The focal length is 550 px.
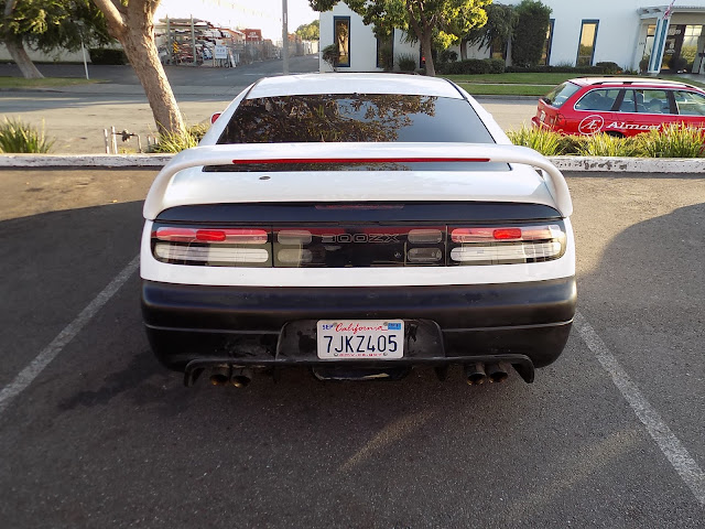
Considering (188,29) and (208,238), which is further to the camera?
(188,29)

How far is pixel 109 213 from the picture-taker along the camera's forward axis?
5980mm

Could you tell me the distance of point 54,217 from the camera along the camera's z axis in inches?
229

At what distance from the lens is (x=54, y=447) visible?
2604mm

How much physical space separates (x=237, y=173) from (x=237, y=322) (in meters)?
0.70

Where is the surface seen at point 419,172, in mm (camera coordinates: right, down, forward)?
(307, -423, 2520)

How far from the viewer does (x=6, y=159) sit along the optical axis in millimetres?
7848

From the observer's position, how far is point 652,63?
30.3m

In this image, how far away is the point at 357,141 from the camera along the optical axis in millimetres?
2932

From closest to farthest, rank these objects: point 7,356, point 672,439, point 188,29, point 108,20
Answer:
point 672,439 → point 7,356 → point 108,20 → point 188,29

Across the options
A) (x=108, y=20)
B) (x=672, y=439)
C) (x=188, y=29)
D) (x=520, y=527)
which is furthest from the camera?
(x=188, y=29)

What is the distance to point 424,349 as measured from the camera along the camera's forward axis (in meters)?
2.44

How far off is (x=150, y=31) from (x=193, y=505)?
28.1 feet

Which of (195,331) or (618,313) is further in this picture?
(618,313)

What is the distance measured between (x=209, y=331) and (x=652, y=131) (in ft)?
28.3

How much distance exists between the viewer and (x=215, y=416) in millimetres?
2834

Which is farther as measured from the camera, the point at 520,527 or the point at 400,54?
the point at 400,54

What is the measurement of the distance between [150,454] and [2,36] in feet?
87.5

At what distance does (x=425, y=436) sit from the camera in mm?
2693

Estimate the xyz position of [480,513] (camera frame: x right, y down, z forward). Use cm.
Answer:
(53, 102, 226)

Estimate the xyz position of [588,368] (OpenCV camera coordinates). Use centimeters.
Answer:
(142, 62, 329)

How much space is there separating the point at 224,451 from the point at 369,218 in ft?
4.26

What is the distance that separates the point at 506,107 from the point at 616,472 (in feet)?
56.0
